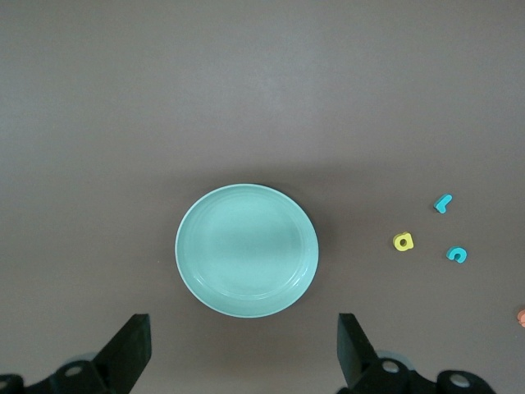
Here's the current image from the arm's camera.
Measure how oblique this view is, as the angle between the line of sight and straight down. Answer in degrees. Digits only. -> 13
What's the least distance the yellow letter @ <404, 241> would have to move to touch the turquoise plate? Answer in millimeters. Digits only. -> 111
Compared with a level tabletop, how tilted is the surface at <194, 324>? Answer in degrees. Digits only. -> 0
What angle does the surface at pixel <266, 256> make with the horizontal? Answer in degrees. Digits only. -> 2
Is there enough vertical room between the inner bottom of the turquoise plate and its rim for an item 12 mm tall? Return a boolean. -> true
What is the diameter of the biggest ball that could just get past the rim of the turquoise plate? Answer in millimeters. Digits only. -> 186
